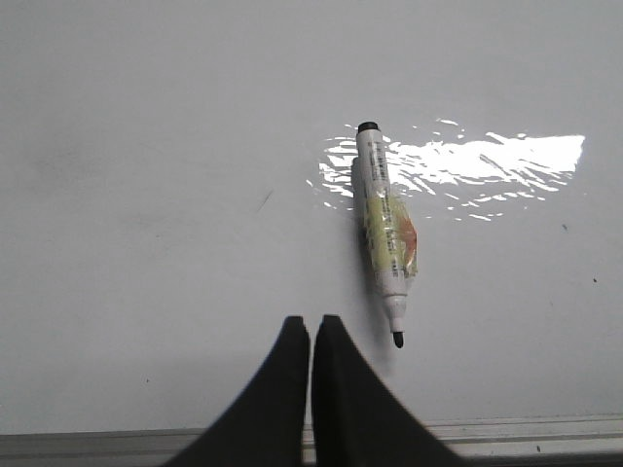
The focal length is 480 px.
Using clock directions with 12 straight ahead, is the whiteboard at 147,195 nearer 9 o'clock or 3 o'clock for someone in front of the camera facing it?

3 o'clock.

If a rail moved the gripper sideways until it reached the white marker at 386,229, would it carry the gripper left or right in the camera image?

Right.

